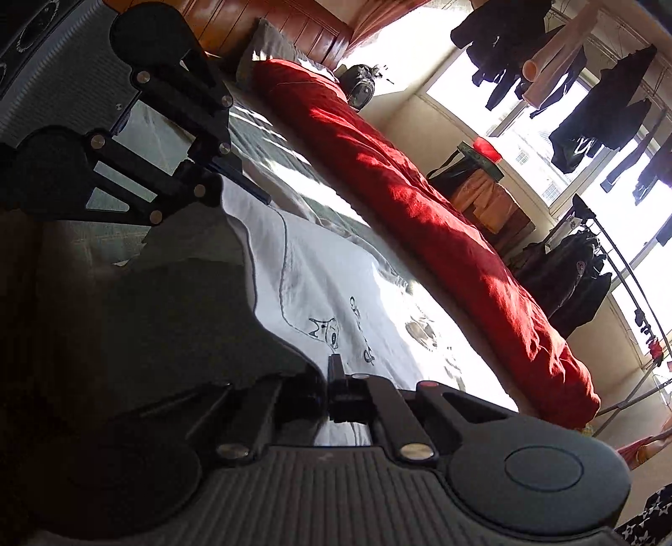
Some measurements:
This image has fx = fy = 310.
which is nearer, the spot at <542, 213> or the spot at <119, 164>
A. the spot at <119, 164> B. the spot at <542, 213>
A
Check if the spot at <496, 130> is closer to camera than the spot at <455, 226>.
A. No B. Yes
A
Determine the distance from the spot at <455, 226> to the spot at <496, 130>.
A. 94.4 cm B. 778.0 cm C. 385.2 cm D. 190.7 cm
D
How far away does the spot at <64, 353> sit from the point where this was shot?
A. 40.9 cm B. 10.1 cm C. 20.3 cm
C
Tell me the distance from the viewpoint to the spot at <425, 153>.
A. 124.6 cm B. 471.2 cm C. 916.4 cm D. 242.3 cm
D
Quick one: depth of the spot at <448, 315>?
A. 72.6 cm B. 121.4 cm
A
